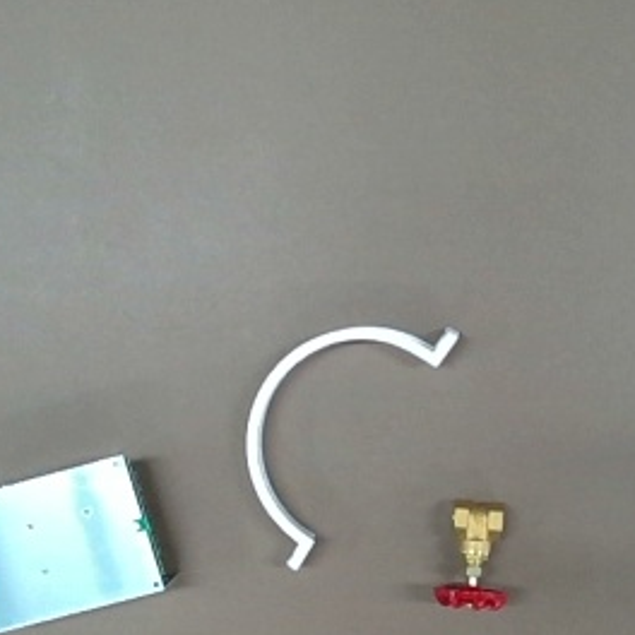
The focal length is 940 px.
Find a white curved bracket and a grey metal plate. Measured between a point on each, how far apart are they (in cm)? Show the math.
White curved bracket: pixel (431, 352), depth ≈ 62.8 cm
Grey metal plate: pixel (61, 542), depth ≈ 64.3 cm
Offset in the image plane ≈ 28.5 cm
Depth offset = 64.3 - 62.8 = 1.5 cm
Distance = √(offset in the image plane² + depth offset²) = √(28.5² + 1.5²) = 28.5 cm
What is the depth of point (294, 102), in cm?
63.0
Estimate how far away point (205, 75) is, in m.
0.63
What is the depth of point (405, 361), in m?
0.65
